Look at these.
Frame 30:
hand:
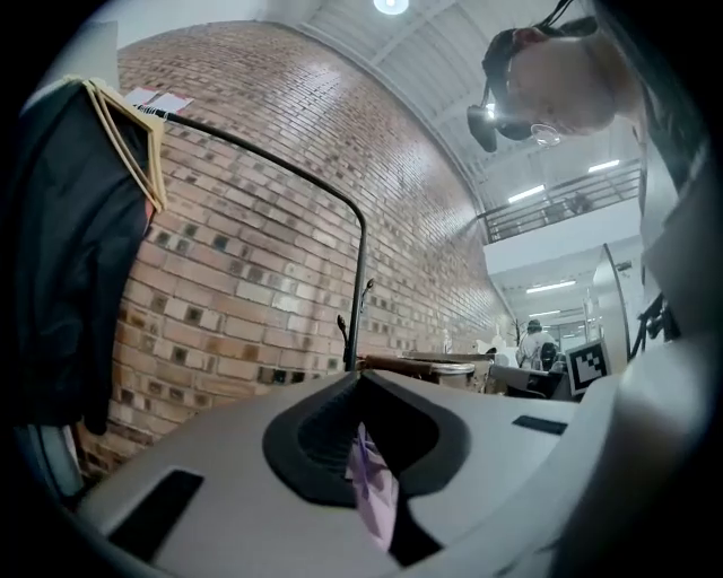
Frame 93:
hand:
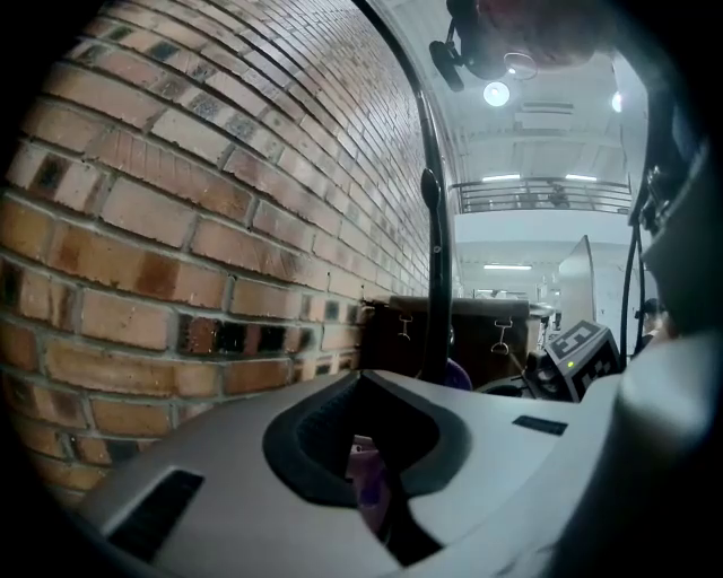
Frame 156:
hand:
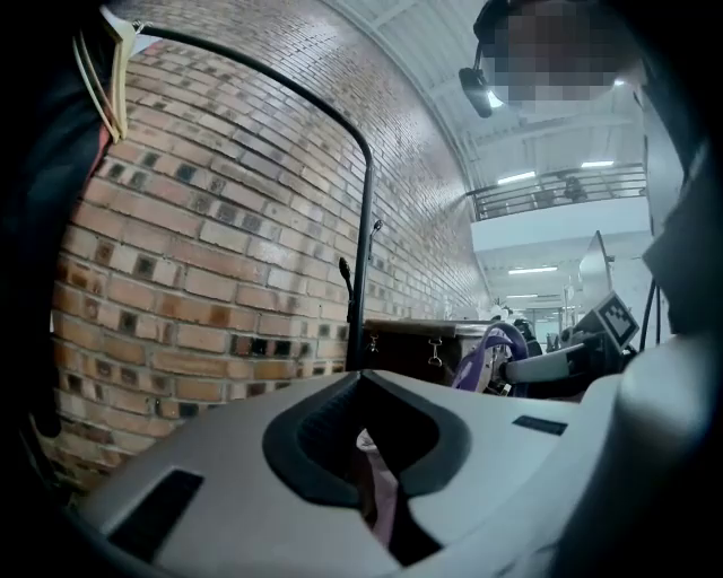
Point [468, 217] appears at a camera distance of 9.8 feet.
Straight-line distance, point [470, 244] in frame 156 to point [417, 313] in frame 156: 8.3 feet.
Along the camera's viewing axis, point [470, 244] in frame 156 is 8.9 feet out.
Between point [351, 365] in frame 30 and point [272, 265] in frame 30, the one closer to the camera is point [351, 365] in frame 30.
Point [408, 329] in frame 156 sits 1.4 feet from the camera.
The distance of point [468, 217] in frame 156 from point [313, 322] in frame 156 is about 12.1 feet.
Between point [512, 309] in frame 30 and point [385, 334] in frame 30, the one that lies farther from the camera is point [512, 309] in frame 30.
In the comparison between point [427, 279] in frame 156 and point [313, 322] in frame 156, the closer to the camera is point [313, 322] in frame 156.
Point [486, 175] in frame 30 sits 12.5 feet from the camera.
